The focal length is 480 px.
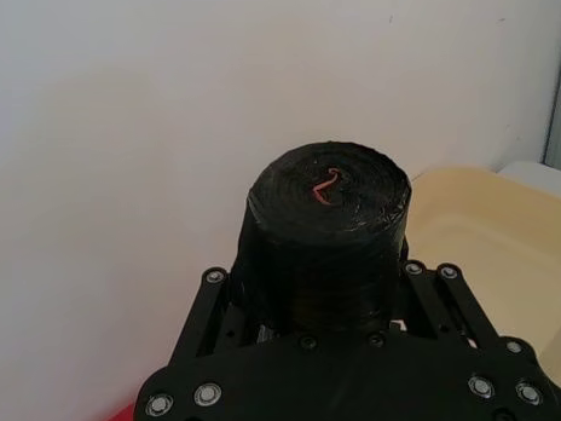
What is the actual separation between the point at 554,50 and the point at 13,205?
843mm

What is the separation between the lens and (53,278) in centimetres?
33.9

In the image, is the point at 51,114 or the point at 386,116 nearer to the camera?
the point at 51,114

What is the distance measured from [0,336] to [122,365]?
10.5cm

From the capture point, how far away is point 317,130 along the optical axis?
45.7 centimetres

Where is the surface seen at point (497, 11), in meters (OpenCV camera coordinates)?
(0.286, -0.262, 0.590)

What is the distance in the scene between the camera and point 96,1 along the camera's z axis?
0.279m

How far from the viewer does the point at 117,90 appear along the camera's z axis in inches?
12.45

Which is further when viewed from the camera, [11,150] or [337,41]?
[337,41]

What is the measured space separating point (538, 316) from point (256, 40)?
0.409 m

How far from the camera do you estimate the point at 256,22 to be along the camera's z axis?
0.358 m

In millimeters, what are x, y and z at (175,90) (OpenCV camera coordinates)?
(-74, -86, 343)

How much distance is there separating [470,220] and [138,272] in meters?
0.433

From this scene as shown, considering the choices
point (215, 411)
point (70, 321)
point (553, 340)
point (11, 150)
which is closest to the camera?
point (215, 411)

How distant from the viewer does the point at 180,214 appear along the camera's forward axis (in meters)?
0.390

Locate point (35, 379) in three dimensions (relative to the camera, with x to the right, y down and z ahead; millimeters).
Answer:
(-174, 120, 359)

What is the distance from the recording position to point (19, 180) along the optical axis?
300 mm

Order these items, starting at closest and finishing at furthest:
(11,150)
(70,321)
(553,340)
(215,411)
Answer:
1. (215,411)
2. (11,150)
3. (70,321)
4. (553,340)

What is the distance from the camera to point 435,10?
49.9cm

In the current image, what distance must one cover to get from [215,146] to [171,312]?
148 millimetres

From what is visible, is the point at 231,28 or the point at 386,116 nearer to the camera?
the point at 231,28

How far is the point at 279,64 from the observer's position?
15.54 inches

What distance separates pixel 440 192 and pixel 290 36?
331 millimetres
